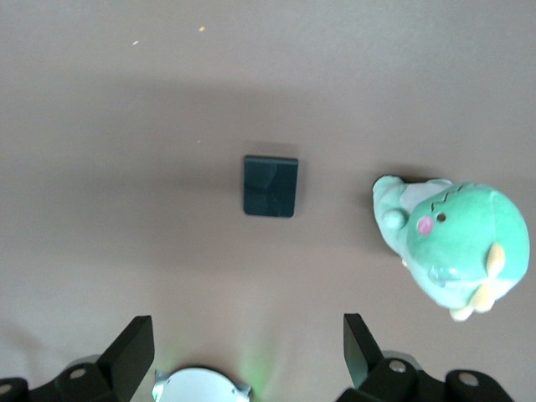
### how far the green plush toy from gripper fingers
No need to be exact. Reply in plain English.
About 214 mm from the green plush toy.

